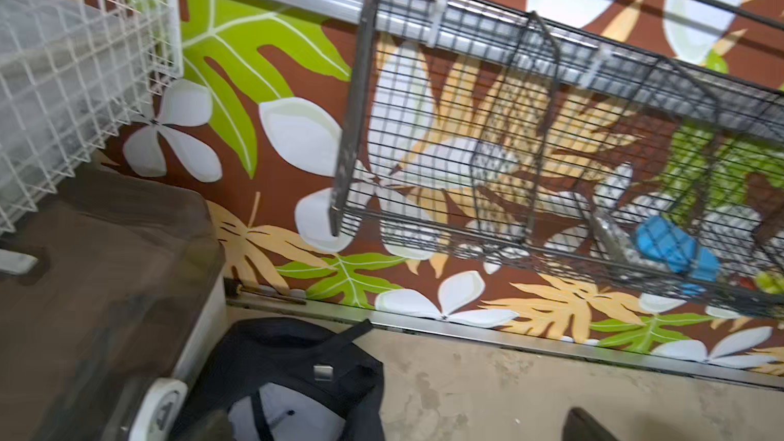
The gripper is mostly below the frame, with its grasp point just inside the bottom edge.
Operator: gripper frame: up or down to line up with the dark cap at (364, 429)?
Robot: down
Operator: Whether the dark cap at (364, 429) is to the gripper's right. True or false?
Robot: false
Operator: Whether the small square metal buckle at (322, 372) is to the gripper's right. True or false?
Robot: false
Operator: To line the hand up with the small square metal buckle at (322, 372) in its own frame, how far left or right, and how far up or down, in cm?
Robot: left: 8.5 cm, down: 21.1 cm
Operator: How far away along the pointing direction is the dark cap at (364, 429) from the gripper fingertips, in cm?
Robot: 17.8 cm
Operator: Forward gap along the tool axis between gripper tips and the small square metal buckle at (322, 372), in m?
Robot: 0.215 m
